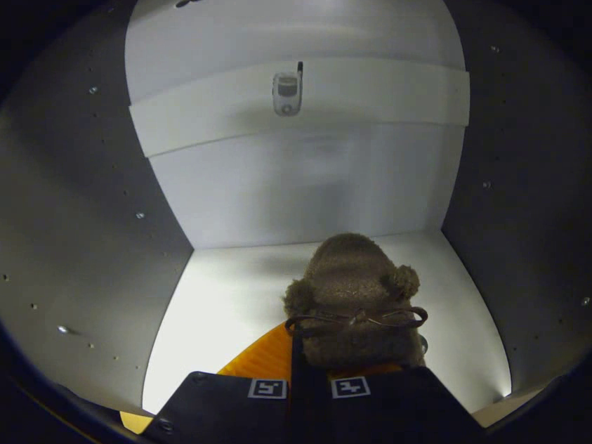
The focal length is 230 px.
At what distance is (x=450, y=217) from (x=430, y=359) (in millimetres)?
189

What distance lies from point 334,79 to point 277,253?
21.9cm

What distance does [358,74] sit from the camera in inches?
6.01

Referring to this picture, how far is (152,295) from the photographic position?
0.198m

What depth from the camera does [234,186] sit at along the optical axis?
0.233m

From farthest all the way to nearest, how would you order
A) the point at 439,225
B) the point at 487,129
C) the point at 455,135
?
the point at 439,225 > the point at 455,135 > the point at 487,129

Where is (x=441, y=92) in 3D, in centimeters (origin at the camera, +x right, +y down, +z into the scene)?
(13.4, -14.1, 15.0)

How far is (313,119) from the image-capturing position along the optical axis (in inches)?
7.27

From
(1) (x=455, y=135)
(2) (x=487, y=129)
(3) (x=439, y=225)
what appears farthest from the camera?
(3) (x=439, y=225)

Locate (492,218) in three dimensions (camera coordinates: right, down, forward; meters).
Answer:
(0.181, -0.004, 0.156)

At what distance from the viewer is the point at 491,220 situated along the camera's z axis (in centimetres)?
15.8

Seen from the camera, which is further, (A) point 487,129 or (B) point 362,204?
(B) point 362,204

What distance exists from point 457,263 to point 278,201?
21.2 cm

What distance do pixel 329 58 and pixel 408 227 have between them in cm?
23.0

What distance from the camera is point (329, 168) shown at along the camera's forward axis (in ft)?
0.710

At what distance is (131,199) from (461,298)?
1.121 ft

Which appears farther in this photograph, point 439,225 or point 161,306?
point 439,225

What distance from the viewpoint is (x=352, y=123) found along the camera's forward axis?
18.5 cm

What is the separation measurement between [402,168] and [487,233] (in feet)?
0.380

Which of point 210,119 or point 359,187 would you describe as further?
point 359,187

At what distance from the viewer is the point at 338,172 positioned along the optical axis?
0.218 metres

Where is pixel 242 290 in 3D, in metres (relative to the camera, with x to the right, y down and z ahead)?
(-0.056, 0.081, 0.225)

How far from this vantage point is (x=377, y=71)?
0.487 ft
